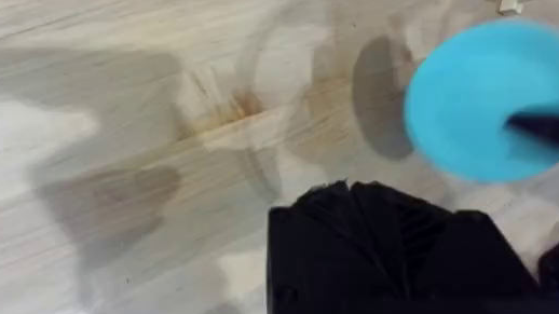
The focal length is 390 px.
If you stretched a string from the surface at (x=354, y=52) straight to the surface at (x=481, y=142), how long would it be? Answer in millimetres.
130mm.
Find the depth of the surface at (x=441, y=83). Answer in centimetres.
28cm.
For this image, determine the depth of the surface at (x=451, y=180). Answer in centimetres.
43cm.
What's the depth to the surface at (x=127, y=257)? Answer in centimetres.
28cm.
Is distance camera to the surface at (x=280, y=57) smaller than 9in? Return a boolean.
False
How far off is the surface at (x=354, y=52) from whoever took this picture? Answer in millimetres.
351mm.
